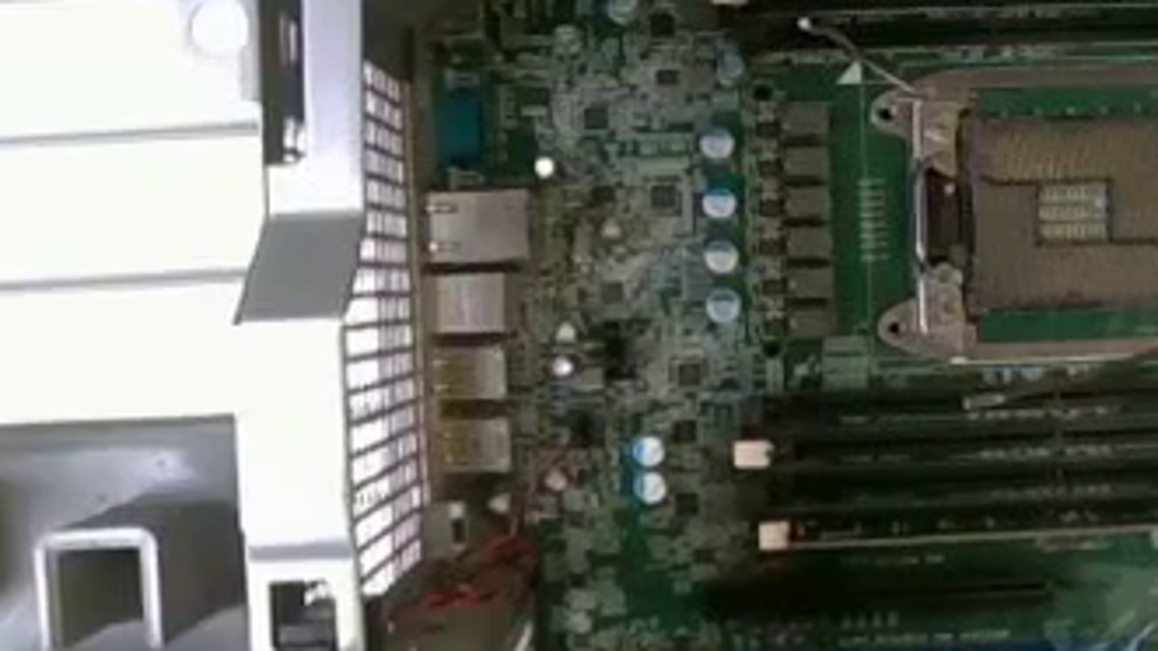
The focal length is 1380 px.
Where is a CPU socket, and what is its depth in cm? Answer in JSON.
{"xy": [1082, 201], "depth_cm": 35.9}
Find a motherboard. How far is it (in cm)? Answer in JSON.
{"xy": [1026, 299], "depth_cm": 35.8}
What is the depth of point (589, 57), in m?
0.357
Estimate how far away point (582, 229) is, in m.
0.357
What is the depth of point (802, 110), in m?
0.354
